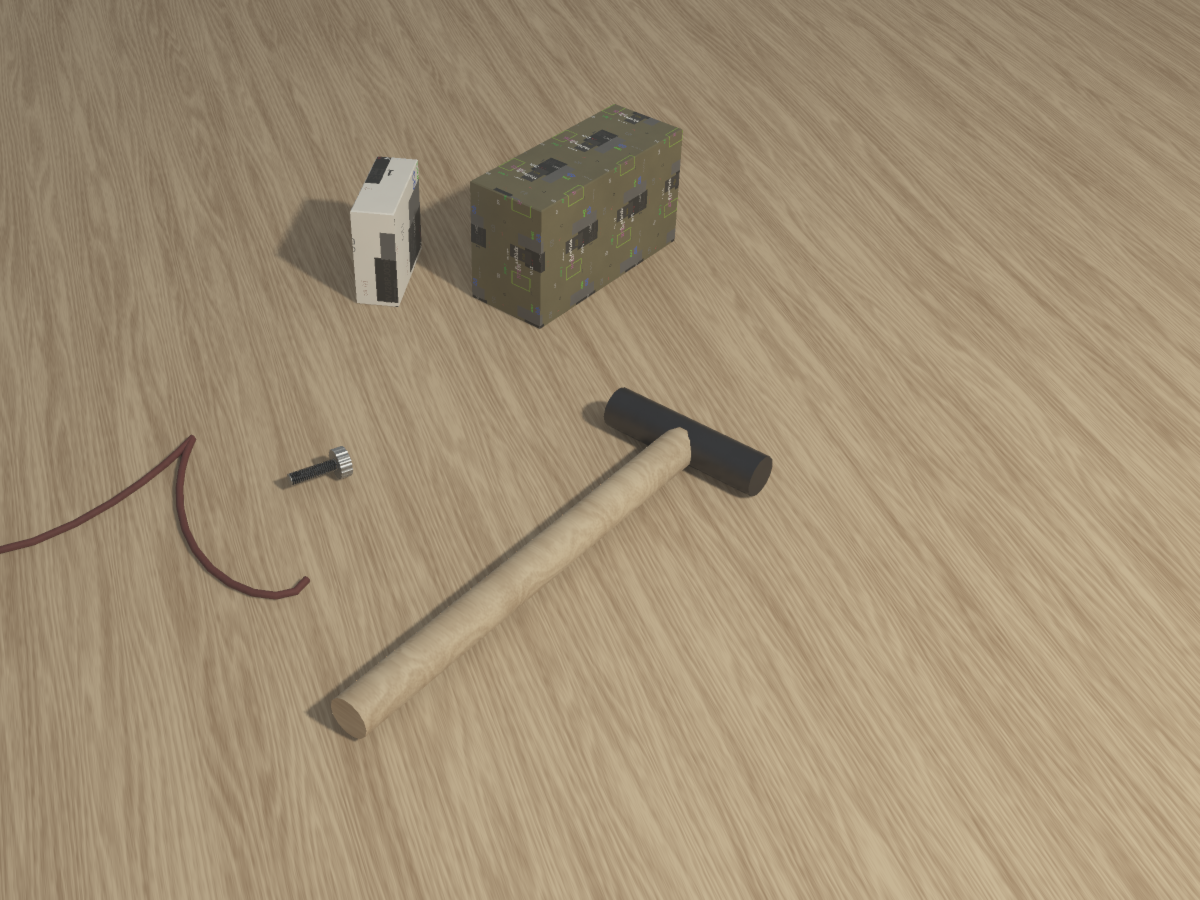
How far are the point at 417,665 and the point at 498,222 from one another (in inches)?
14.61

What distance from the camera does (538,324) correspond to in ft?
3.48

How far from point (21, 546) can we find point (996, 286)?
0.70m

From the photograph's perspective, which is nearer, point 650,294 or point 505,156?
point 650,294

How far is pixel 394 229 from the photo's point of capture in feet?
3.40

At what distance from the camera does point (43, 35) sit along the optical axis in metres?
1.42

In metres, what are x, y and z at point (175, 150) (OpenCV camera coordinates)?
(-0.350, -0.247, 1.249)

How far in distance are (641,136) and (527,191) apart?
0.384 ft

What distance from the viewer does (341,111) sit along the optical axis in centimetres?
131.6

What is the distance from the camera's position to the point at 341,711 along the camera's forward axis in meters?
0.76

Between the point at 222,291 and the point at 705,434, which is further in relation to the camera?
the point at 222,291

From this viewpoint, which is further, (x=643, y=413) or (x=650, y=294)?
(x=650, y=294)

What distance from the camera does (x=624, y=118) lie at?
111.4 centimetres

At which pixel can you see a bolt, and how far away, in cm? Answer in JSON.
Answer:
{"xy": [334, 465], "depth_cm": 91.9}

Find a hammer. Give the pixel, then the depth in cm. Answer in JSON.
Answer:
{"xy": [553, 551], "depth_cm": 84.7}

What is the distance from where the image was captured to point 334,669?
80.3 centimetres

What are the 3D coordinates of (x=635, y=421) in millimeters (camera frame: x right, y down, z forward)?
(22, -18, 950)

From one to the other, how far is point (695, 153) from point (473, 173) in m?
0.19

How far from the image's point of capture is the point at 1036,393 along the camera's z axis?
1.02 m
